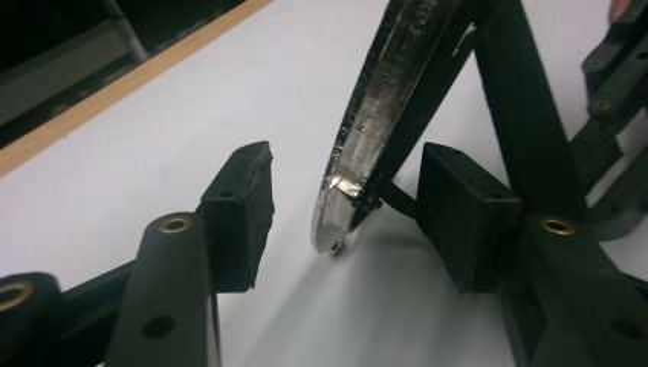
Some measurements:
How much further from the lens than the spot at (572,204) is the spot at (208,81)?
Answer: 21.1 cm farther.
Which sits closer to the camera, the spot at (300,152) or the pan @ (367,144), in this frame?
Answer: It looks like the pan @ (367,144) is nearer.
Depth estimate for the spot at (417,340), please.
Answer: It's about 14.2 cm away.
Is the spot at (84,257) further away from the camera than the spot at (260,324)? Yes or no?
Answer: yes
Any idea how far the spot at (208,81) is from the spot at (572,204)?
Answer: Best guess: 32.2 cm.
